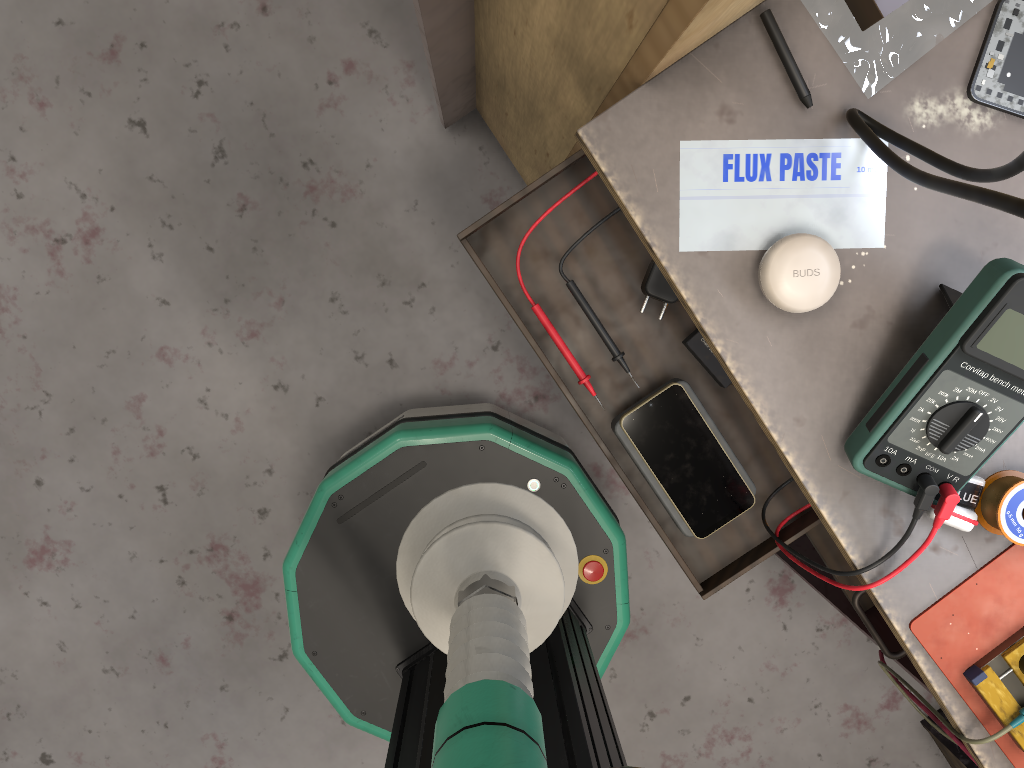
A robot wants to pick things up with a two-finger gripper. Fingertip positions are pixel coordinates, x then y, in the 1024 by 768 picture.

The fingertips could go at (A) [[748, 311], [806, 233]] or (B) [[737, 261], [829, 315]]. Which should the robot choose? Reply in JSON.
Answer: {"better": "B", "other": "blocked"}

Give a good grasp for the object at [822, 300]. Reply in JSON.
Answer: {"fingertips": [[764, 220], [819, 326]]}

